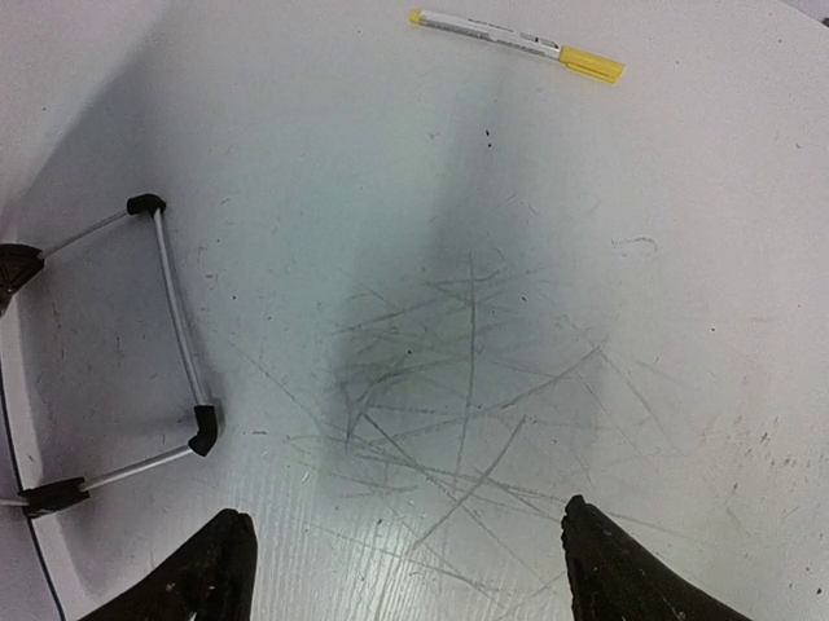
Q1. Determine how far the end effector tips are from the marker seen at (605, 70). Round it. Write numbers in words.
A1. twenty-seven centimetres

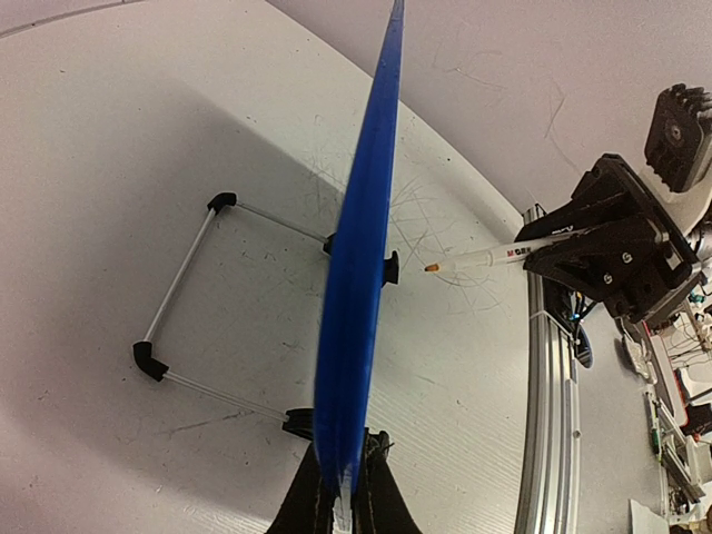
Q2. Determine how far the end effector tips are from the marker seen at (513, 253). Round it. Write numbers in words.
A2. fourteen centimetres

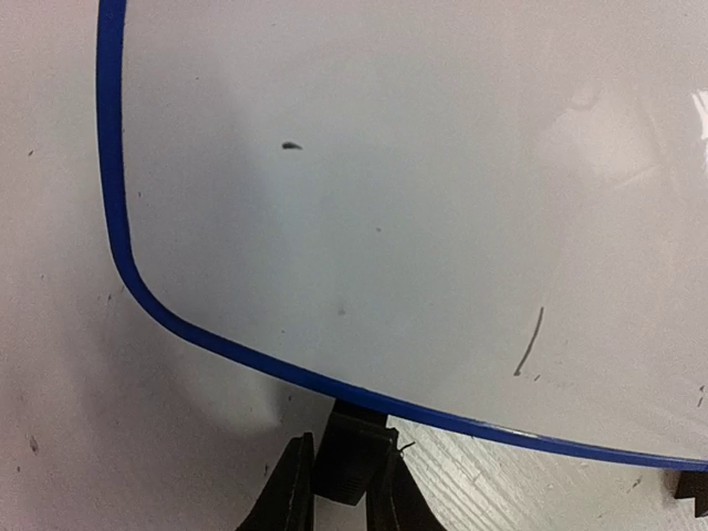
Q3. Determine how far the end effector tips are from the blue-rimmed whiteboard seen at (424, 210). Round it. Write numbers in words.
A3. eight centimetres

